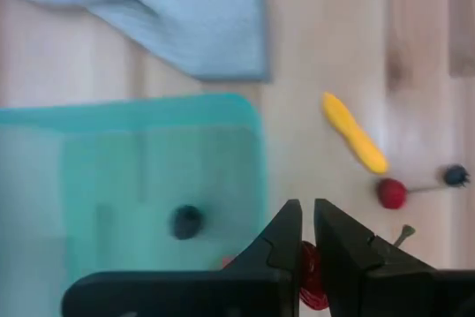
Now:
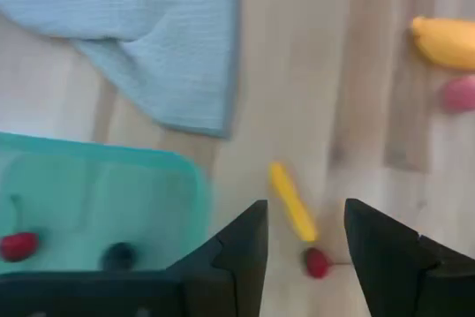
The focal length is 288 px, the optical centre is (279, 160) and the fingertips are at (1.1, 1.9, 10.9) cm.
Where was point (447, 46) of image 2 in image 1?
out of view
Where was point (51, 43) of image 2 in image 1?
[65, 13]
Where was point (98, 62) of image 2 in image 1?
[117, 22]
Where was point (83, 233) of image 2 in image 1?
[145, 203]
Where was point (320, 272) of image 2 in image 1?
[396, 203]
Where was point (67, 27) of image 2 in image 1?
out of view
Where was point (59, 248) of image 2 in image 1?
[125, 222]
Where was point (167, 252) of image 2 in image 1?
[231, 209]
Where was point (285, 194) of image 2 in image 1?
[342, 125]
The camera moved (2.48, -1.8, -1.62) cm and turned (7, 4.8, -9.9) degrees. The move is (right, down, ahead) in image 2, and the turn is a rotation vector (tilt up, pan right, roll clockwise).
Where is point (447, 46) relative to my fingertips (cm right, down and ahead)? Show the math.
Match in image 1: out of view, so can't triangulate
Estimated depth ~ 21.7 cm
Right of the camera ~ 12.8 cm
Down from the camera ~ -8.7 cm
From the fingertips = (right, down, depth) - fingertips = (12.8, -8.7, 21.7) - (1.1, 1.9, 10.9) = (11.7, -10.6, 10.8) cm
Would closing now pinch that exact spot? no
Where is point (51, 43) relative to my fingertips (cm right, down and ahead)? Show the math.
Match in image 1: (65, 13)
Lens distortion: small
With the camera's turn undone = (65, 13) rotated by (-7, -4.8, 9.9) degrees = (67, 11)
Shift in y = 11 - 43 = -32 px
Pixels from centre = 11 - 160 = -149 px
Depth = (focal length * move down - pixels from centre * move ahead) / shift = (288 * (-1.8) - (-149) * (-1.62)) / (-32) = (-518.4 - 241.38) / (-32) = -759.78 / (-32) = 23.7 cm
Right of the camera ~ -19.0 cm
Down from the camera ~ -9.8 cm
From the fingertips = (right, down, depth) - fingertips = (-19.0, -9.8, 23.7) - (1.1, 1.9, 10.9) = (-20.1, -11.7, 12.8) cm
Would closing now pinch that exact spot? no
